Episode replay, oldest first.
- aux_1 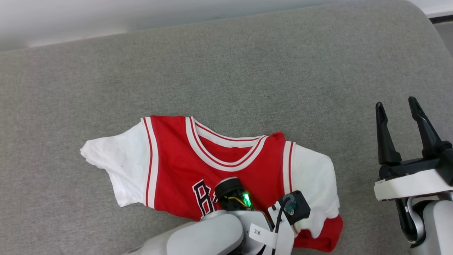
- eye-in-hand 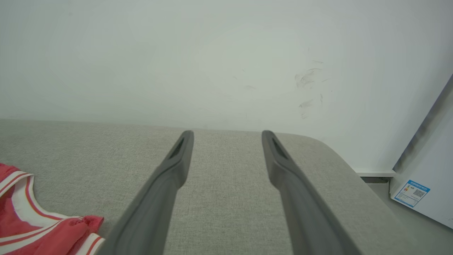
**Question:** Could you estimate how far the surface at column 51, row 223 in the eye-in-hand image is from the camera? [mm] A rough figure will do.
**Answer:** 189

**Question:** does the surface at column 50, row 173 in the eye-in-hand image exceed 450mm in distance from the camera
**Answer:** nope

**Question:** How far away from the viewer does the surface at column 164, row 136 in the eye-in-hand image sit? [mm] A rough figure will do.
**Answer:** 385

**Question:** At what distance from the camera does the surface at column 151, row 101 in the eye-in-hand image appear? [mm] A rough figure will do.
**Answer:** 591

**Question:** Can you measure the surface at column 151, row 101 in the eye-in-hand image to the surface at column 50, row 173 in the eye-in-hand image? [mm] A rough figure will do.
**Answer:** 373

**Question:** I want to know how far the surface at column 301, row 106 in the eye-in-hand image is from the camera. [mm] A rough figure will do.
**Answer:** 618

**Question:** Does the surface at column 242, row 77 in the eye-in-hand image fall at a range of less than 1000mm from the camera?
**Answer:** yep

